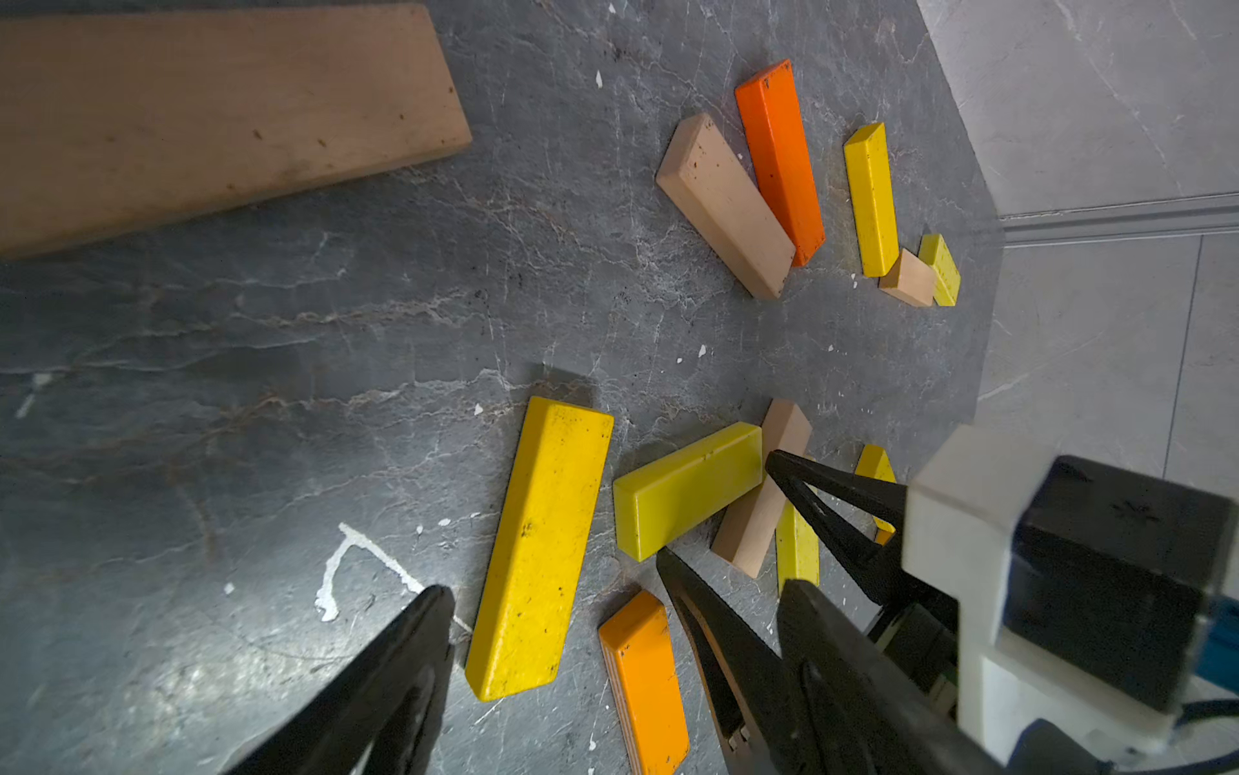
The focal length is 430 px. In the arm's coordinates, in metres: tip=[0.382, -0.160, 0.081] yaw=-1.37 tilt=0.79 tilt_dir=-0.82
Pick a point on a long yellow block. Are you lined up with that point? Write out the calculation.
Long yellow block: at (539, 549)
Going straight down, the gripper lands at: (505, 531)
Offset right in the picture ~ 0.011 m
Offset up in the picture ~ -0.007 m
Picture right, in the arm's axes = (cos(yaw), sin(yaw)) = (cos(-1.37), sin(-1.37)) = (0.199, -0.980)
Picture up, in the arm's axes = (-sin(yaw), cos(yaw)) = (0.980, 0.199)
Move = offset right * picture right + offset up * picture up = 0.011 * (0.199, -0.980) + (-0.007) * (0.980, 0.199) = (-0.005, -0.012) m
Goal = tip + move = (0.382, -0.160) + (-0.005, -0.012) = (0.377, -0.172) m
Distance to move = sqrt((-0.005)**2 + (-0.012)**2) = 0.013 m
Lined up (within 0.02 m)? 0.013 < 0.02, so yes
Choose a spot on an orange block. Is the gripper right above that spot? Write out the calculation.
Orange block: at (644, 685)
Going straight down, the gripper lands at: (505, 531)
Offset right in the picture ~ 0.062 m
Offset up in the picture ~ -0.082 m
Picture right, in the arm's axes = (cos(yaw), sin(yaw)) = (cos(-1.37), sin(-1.37)) = (0.199, -0.980)
Picture up, in the arm's axes = (-sin(yaw), cos(yaw)) = (0.980, 0.199)
Move = offset right * picture right + offset up * picture up = 0.062 * (0.199, -0.980) + (-0.082) * (0.980, 0.199) = (-0.068, -0.077) m
Goal = tip + move = (0.382, -0.160) + (-0.068, -0.077) = (0.314, -0.237) m
Distance to move = sqrt((-0.068)**2 + (-0.077)**2) = 0.103 m
Lined up (within 0.02 m)? 0.103 >= 0.02, so no
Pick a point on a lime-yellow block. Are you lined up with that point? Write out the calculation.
Lime-yellow block: at (688, 489)
Going straight down, the gripper lands at: (505, 531)
Offset right in the picture ~ 0.081 m
Offset up in the picture ~ -0.004 m
Picture right, in the arm's axes = (cos(yaw), sin(yaw)) = (cos(-1.37), sin(-1.37)) = (0.199, -0.980)
Picture up, in the arm's axes = (-sin(yaw), cos(yaw)) = (0.980, 0.199)
Move = offset right * picture right + offset up * picture up = 0.081 * (0.199, -0.980) + (-0.004) * (0.980, 0.199) = (0.012, -0.080) m
Goal = tip + move = (0.382, -0.160) + (0.012, -0.080) = (0.394, -0.240) m
Distance to move = sqrt(0.012**2 + (-0.080)**2) = 0.081 m
Lined up (within 0.02 m)? 0.081 >= 0.02, so no
